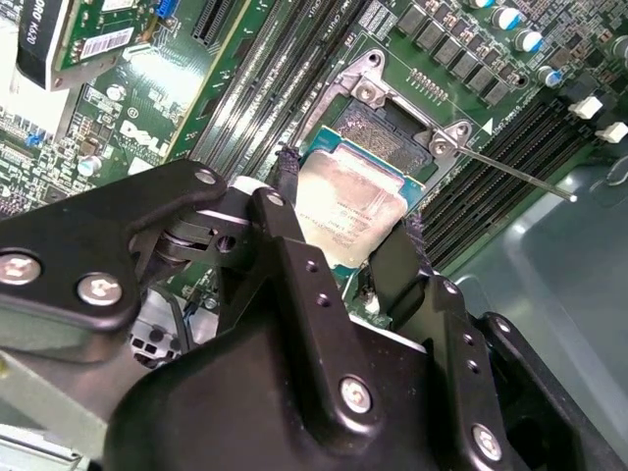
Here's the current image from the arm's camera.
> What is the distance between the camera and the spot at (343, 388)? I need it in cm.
6.2 centimetres
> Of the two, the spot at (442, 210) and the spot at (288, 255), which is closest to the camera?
the spot at (288, 255)
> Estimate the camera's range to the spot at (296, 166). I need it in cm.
13.6 centimetres
